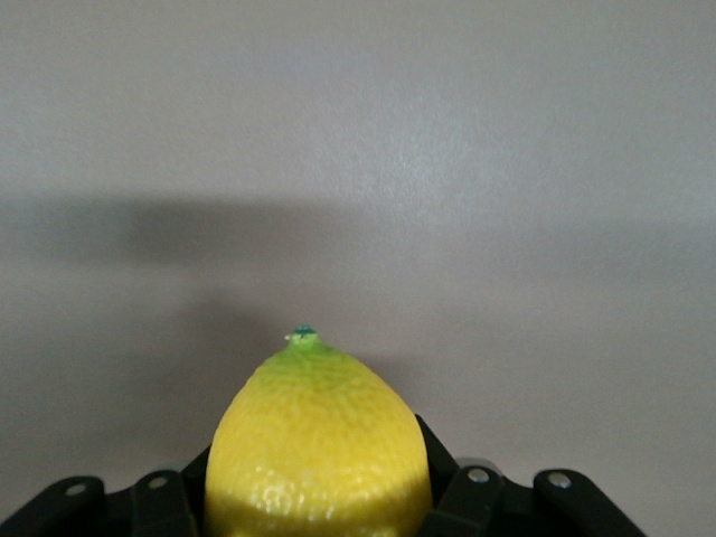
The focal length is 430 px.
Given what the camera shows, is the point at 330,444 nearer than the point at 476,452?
Yes

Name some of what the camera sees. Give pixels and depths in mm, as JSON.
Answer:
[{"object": "lemon", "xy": [316, 448], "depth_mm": 94}]

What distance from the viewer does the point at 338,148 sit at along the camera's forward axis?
0.652 feet

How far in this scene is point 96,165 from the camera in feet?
0.622

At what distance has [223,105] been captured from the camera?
19.1 centimetres

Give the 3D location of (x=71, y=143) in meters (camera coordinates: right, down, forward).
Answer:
(-0.126, -0.055, 0.187)

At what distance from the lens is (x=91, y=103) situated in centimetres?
18.5

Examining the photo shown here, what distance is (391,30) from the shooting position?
7.59 inches

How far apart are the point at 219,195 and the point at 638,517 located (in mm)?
290

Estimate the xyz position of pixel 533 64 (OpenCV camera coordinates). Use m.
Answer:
(0.081, -0.096, 0.201)

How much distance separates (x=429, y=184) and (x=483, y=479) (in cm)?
13.5

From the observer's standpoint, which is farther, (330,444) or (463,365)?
(463,365)

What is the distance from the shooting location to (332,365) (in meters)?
0.114

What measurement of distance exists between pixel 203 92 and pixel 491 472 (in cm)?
18.4

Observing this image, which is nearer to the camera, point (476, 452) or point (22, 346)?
point (22, 346)

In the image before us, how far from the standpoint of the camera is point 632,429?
238 millimetres

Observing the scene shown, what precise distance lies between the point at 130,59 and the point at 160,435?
0.572ft

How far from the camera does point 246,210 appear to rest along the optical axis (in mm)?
199
